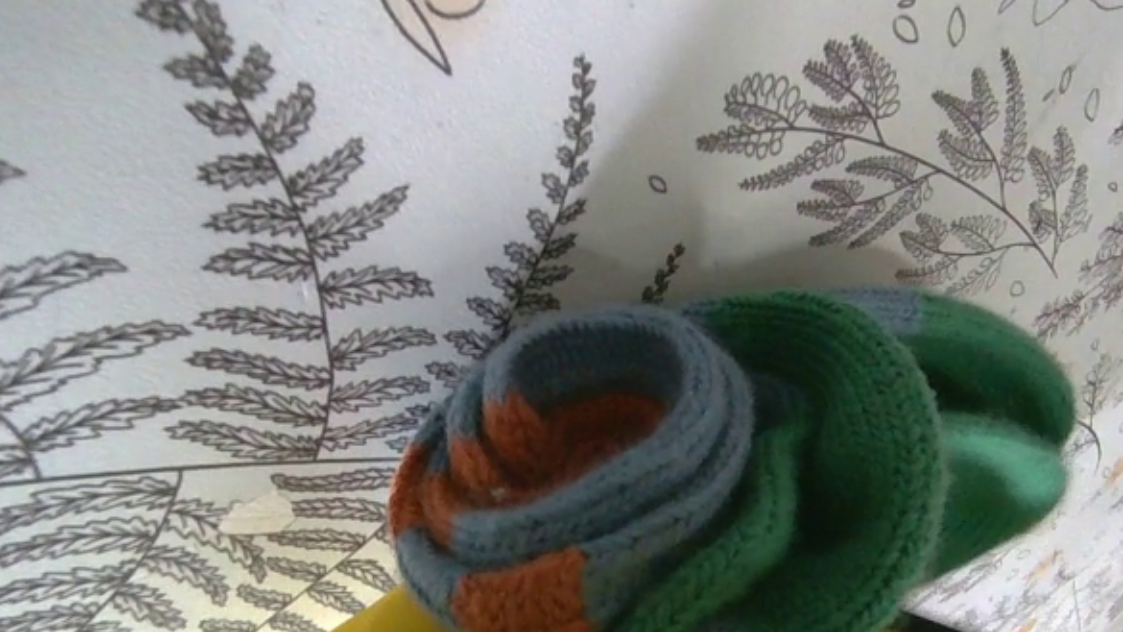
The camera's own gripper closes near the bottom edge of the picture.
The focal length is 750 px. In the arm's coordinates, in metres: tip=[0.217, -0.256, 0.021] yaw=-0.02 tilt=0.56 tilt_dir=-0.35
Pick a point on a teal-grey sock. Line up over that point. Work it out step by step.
Teal-grey sock: pixel (674, 469)
Spot straight below the gripper: (520, 525)
Gap right in the image ≈ 0.002 m
Gap up in the image ≈ 0.034 m
Image right, in the arm's axes = (cos(yaw), sin(yaw)) = (cos(-0.02), sin(-0.02)) = (1.000, -0.020)
Image up, in the arm's axes = (-sin(yaw), cos(yaw)) = (0.020, 1.000)
Move = gap right · image right + gap up · image up = 0.002 · (1.000, -0.020) + 0.034 · (0.020, 1.000) = (0.003, 0.034) m
Target = tip + move = (0.217, -0.256) + (0.003, 0.034) = (0.220, -0.222) m
Distance to move = √(0.003² + 0.034²) = 0.034 m
Lined up already (within 0.02 m)? 0.034 ≥ 0.02, so no
